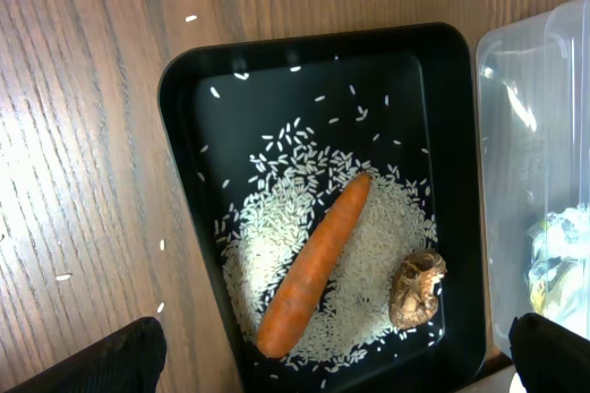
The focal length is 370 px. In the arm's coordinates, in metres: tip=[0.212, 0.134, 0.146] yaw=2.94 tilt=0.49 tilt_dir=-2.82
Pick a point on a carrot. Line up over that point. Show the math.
Carrot: at (295, 301)
Spot straight below the gripper: (234, 209)
Error right in the picture ≈ 0.031 m
Error up in the picture ≈ -0.057 m
Picture right, in the arm's axes = (cos(yaw), sin(yaw)) = (cos(2.94), sin(2.94)) = (-0.980, 0.200)
Picture up, in the arm's axes = (-sin(yaw), cos(yaw)) = (-0.200, -0.980)
Move = error right × picture right + error up × picture up = 0.031 × (-0.980, 0.200) + (-0.057) × (-0.200, -0.980) = (-0.019, 0.062) m
New position = tip + move = (0.212, 0.134) + (-0.019, 0.062) = (0.193, 0.196) m
Distance to move = √((-0.019)² + 0.062²) = 0.065 m
Lined up already (within 0.02 m)? 0.065 ≥ 0.02, so no
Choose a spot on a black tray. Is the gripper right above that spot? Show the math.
Black tray: at (405, 62)
Spot straight below the gripper: (234, 209)
Error right in the picture ≈ 0.121 m
Error up in the picture ≈ 0.096 m
Picture right, in the arm's axes = (cos(yaw), sin(yaw)) = (cos(2.94), sin(2.94)) = (-0.980, 0.200)
Picture up, in the arm's axes = (-sin(yaw), cos(yaw)) = (-0.200, -0.980)
Move = error right × picture right + error up × picture up = 0.121 × (-0.980, 0.200) + 0.096 × (-0.200, -0.980) = (-0.138, -0.070) m
New position = tip + move = (0.212, 0.134) + (-0.138, -0.070) = (0.074, 0.064) m
Distance to move = √((-0.138)² + (-0.070)²) = 0.155 m
Lined up (within 0.02 m)? 0.155 ≥ 0.02, so no
